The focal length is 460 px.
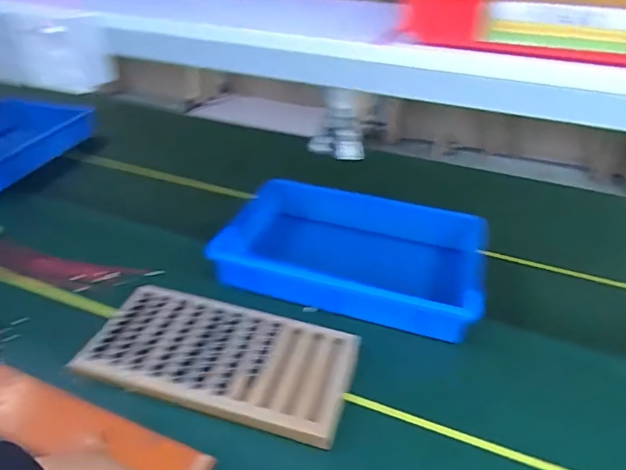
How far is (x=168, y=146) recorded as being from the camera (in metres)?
1.226

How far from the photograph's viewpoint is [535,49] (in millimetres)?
418

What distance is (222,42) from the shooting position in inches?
18.91

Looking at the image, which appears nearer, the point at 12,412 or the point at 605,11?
the point at 605,11

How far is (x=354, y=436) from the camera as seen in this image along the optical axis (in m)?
0.569

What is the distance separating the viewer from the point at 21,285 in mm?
745

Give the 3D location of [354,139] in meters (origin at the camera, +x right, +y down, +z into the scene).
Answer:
(0.047, -0.109, 0.527)

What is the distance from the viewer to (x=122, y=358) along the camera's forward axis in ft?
1.993

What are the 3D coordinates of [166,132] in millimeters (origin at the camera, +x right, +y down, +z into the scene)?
(-383, -269, 1209)

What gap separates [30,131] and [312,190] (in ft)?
2.375

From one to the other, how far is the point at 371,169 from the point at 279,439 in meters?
0.850

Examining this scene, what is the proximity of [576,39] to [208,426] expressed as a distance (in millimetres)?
565

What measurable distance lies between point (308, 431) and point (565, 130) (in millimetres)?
2466

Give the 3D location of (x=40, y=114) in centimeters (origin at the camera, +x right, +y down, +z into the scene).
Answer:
(-64.7, -28.6, 110.0)

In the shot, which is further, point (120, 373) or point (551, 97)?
point (120, 373)

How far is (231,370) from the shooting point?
601 mm

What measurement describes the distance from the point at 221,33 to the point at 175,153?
2.607ft

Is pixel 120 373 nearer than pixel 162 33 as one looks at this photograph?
No

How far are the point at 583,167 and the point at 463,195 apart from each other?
175.4 cm

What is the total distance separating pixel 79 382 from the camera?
1.948 ft

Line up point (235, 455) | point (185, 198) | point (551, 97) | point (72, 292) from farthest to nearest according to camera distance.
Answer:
point (185, 198)
point (72, 292)
point (235, 455)
point (551, 97)

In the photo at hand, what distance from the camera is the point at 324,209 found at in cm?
92.0

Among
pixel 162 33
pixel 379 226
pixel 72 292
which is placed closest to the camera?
pixel 162 33
